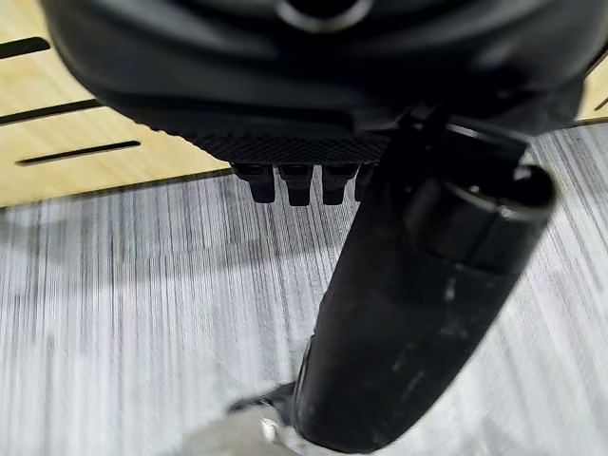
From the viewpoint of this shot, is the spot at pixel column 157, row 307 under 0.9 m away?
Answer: Yes.
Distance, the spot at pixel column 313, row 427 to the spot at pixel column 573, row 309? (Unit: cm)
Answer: 76.1 cm.
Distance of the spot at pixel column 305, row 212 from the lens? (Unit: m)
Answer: 0.647 m.
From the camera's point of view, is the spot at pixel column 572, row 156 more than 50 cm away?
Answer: Yes.
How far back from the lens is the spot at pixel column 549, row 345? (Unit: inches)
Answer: 23.1 in.
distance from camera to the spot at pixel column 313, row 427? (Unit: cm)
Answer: 8.3 cm.
